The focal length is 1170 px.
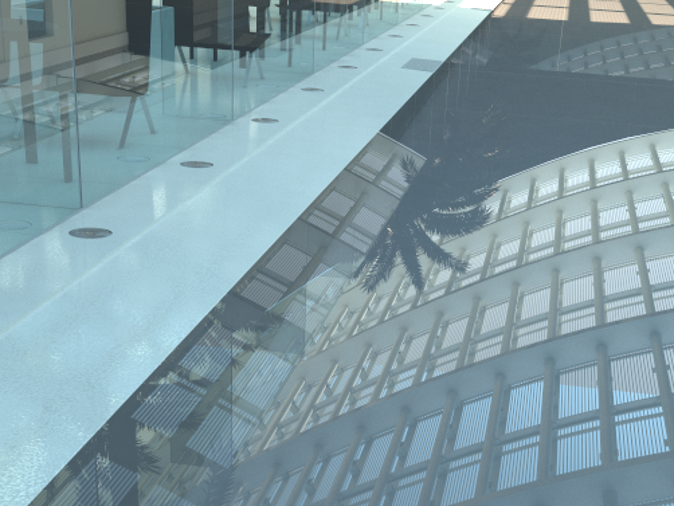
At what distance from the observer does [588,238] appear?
20.2 feet

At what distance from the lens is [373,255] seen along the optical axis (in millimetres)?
5614

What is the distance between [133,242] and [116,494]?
2506 millimetres

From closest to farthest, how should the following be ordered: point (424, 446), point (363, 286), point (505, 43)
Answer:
1. point (424, 446)
2. point (363, 286)
3. point (505, 43)

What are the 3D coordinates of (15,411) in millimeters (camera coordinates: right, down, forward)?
(-992, 486, 3618)

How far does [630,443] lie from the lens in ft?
11.9

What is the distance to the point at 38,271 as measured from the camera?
16.2ft

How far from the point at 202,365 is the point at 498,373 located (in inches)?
41.4

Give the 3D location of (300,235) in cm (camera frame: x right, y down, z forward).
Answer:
(-18, -8, 590)

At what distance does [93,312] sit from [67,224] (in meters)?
1.24

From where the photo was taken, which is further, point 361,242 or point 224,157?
point 224,157

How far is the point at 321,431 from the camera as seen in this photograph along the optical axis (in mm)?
3608

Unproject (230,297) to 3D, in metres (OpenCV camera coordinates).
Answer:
(-0.44, 0.19, 4.89)

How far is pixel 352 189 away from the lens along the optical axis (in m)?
6.96

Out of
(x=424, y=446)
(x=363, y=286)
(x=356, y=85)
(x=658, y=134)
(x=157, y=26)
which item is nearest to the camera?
(x=424, y=446)

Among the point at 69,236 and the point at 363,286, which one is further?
the point at 69,236

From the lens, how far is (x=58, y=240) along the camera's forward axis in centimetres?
542

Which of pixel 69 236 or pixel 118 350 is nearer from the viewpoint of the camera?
pixel 118 350

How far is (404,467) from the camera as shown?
3.38 metres

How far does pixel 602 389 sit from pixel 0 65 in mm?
2771

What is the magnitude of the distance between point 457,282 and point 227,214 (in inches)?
57.7

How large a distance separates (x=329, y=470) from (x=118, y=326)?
1.39m

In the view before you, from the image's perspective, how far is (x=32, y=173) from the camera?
5.40m
